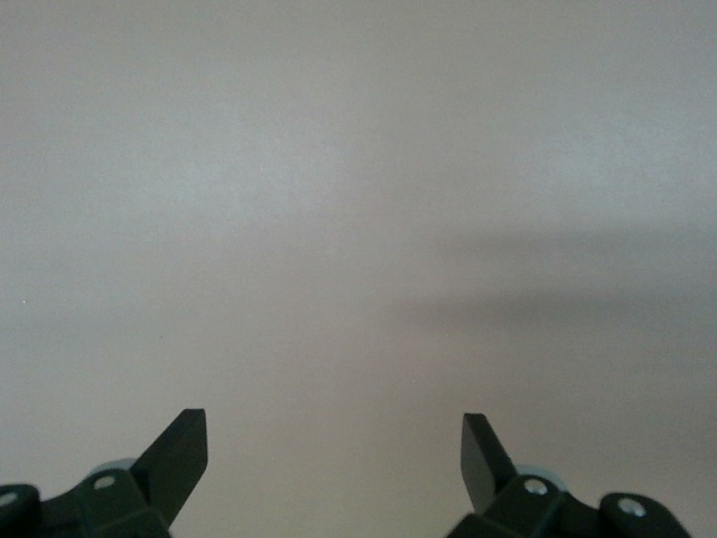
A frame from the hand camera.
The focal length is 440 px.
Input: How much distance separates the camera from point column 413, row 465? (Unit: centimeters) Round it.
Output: 60
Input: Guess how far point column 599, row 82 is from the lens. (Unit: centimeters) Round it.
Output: 53
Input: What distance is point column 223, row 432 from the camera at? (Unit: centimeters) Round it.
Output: 61
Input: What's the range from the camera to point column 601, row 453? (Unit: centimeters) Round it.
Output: 59
